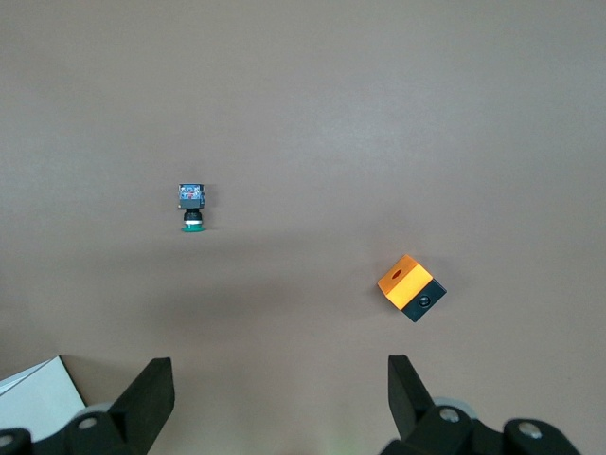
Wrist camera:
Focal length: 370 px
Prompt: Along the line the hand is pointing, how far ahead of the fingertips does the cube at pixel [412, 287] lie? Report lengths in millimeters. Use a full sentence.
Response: For the fingertips to be even with the cube at pixel [412, 287], the arm must advance 387 mm.

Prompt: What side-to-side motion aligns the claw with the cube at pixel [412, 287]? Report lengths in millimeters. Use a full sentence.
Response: The side-to-side move that centers the gripper on the cube at pixel [412, 287] is 178 mm right.

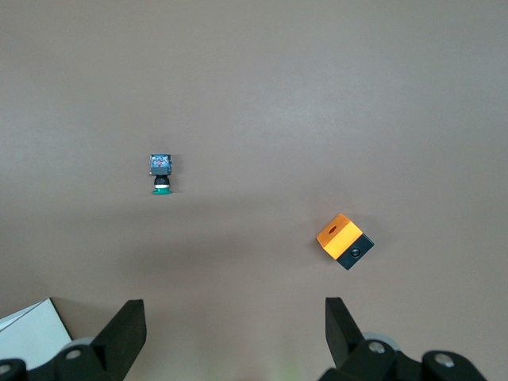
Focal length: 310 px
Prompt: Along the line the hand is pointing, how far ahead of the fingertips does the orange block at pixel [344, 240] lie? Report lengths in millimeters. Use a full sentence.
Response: For the fingertips to be even with the orange block at pixel [344, 240], the arm must advance 388 mm.

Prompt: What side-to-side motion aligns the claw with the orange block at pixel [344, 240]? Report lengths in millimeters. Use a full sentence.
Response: The side-to-side move that centers the gripper on the orange block at pixel [344, 240] is 175 mm right.

